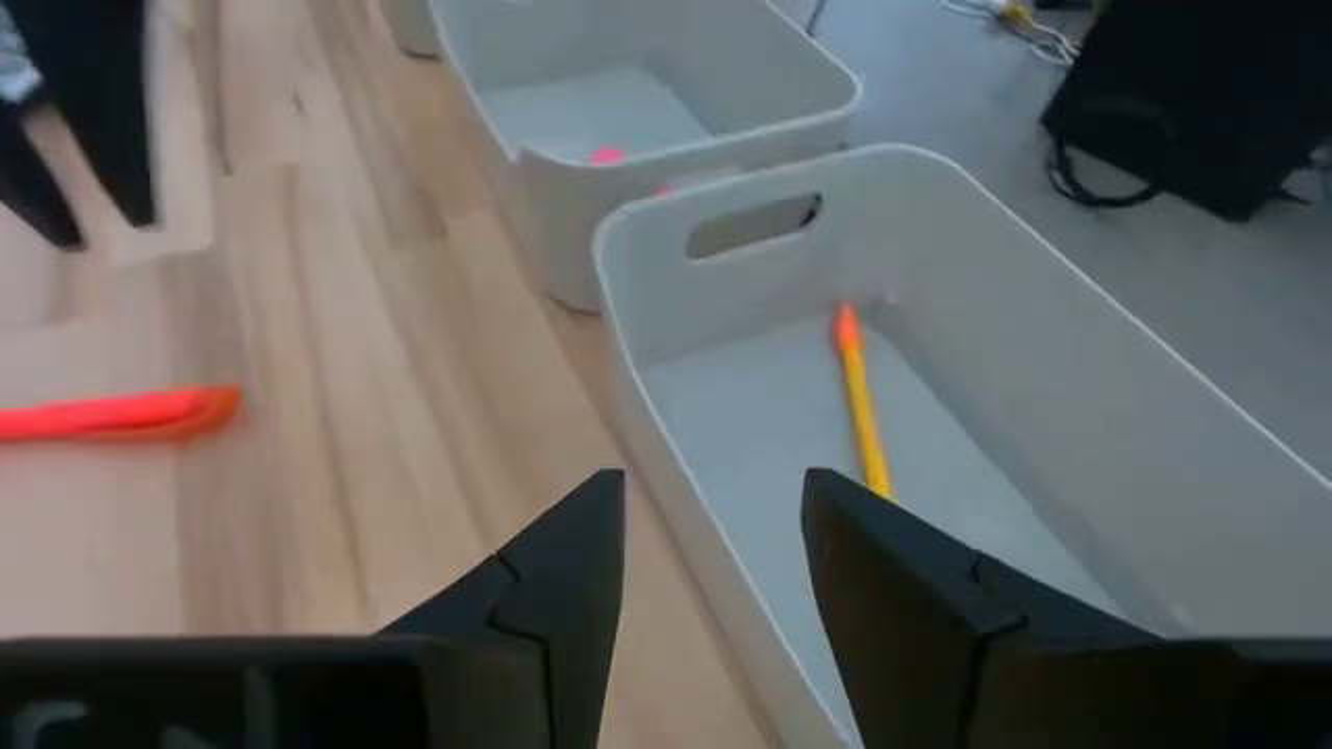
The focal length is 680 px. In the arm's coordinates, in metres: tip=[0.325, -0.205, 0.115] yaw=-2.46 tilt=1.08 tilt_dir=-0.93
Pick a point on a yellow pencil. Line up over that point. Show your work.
Yellow pencil: at (858, 408)
Going straight down, the gripper lands at: (666, 704)
Error right in the image ≈ 0.072 m
Error up in the image ≈ 0.101 m
Image right, in the arm's axes = (cos(yaw), sin(yaw)) = (cos(-2.46), sin(-2.46)) = (-0.777, -0.630)
Image up, in the arm's axes = (-sin(yaw), cos(yaw)) = (0.630, -0.777)
Move = error right × image right + error up × image up = 0.072 × (-0.777, -0.630) + 0.101 × (0.630, -0.777) = (0.008, -0.124) m
Goal = tip + move = (0.325, -0.205) + (0.008, -0.124) = (0.333, -0.329) m
Length of the move = √(0.008² + (-0.124)²) = 0.124 m
Lined up already (within 0.02 m)? 0.124 ≥ 0.02, so no
